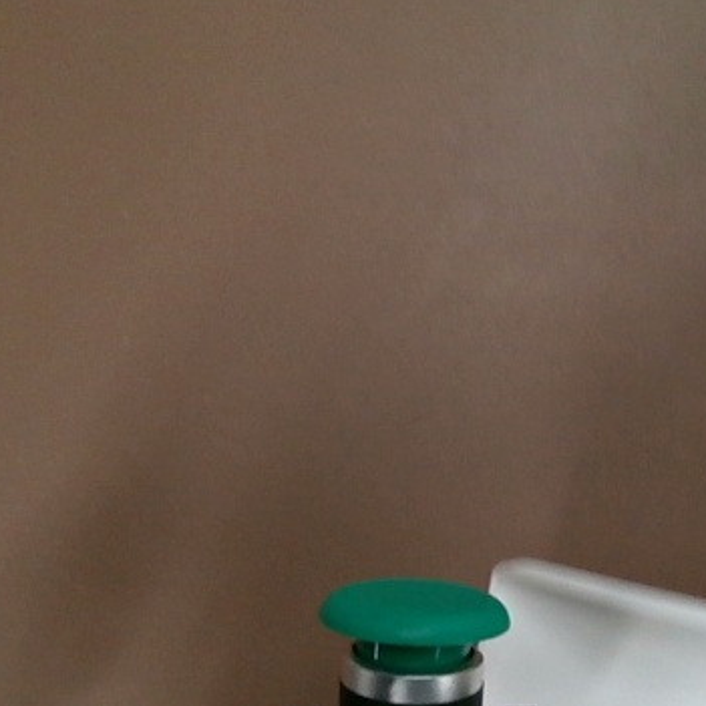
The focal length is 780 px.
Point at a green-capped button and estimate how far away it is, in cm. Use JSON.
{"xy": [407, 624], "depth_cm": 14.6}
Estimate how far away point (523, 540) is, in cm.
33.6
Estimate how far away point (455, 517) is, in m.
0.337
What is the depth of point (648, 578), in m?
0.335
